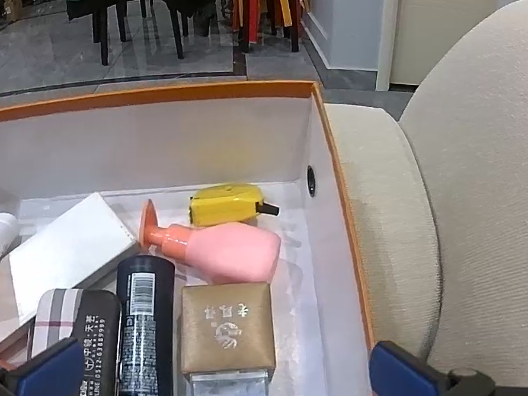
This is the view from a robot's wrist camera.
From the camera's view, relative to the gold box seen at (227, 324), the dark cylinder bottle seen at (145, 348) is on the left.
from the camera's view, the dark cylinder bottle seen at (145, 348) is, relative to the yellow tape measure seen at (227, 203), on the left.
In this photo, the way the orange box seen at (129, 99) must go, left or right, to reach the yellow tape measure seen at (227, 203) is right.
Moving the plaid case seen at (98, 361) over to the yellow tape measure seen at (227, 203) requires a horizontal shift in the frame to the right.
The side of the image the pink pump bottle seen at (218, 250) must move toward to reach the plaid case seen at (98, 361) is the left.
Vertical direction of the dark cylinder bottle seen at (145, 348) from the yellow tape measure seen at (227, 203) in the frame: down
